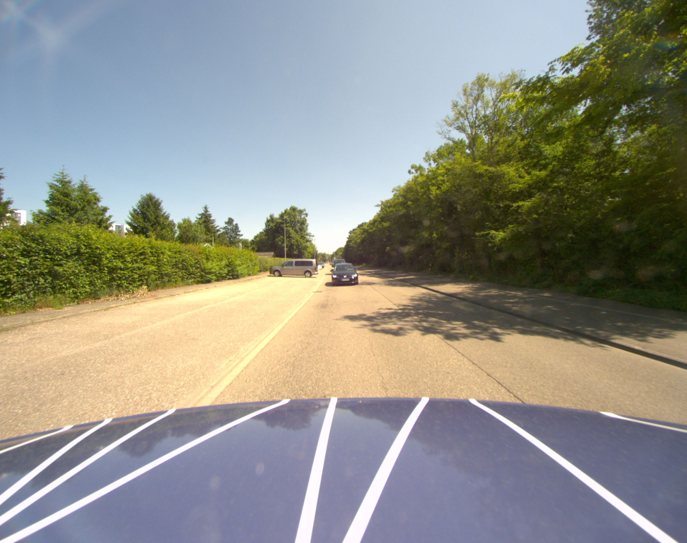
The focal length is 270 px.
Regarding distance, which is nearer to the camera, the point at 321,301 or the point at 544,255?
the point at 321,301

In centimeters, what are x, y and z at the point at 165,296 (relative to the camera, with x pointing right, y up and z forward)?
(-762, -107, 1135)

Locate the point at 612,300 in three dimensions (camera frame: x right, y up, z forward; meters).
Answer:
(8.92, -0.95, 9.32)

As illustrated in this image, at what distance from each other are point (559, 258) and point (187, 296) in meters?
17.3

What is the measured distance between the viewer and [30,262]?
7235 millimetres

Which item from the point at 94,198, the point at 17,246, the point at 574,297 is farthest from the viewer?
the point at 94,198

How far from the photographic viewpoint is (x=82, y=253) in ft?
28.6

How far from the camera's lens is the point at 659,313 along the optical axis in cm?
753

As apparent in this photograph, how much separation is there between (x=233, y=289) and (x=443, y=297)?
11.1 meters

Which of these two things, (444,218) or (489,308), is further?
(444,218)

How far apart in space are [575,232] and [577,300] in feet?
15.6

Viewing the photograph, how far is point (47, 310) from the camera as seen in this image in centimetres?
752

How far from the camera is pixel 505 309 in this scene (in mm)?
9073

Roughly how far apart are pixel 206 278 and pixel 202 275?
2.39 feet

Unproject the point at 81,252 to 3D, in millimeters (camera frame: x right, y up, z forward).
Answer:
(-8491, 609, 8425)

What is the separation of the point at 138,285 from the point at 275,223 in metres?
55.1

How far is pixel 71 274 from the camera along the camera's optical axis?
8100 millimetres

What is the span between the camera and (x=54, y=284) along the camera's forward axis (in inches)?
310

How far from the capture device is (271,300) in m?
11.8

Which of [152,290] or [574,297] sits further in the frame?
[152,290]

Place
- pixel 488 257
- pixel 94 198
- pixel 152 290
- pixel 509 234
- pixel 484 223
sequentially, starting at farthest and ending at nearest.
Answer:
pixel 94 198 → pixel 488 257 → pixel 484 223 → pixel 509 234 → pixel 152 290

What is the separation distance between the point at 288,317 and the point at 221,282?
12.4 meters

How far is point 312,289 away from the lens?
16711 mm
